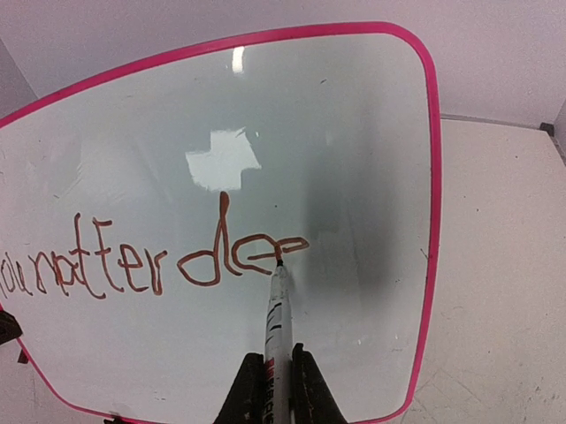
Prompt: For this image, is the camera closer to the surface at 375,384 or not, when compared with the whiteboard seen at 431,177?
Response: no

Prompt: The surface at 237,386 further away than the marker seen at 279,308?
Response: no

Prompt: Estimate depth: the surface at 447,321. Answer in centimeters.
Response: about 26.0 cm

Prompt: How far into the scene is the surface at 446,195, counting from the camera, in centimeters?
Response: about 34.7 cm

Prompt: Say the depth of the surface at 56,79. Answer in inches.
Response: about 20.7 in

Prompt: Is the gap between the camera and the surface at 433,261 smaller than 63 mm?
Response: no

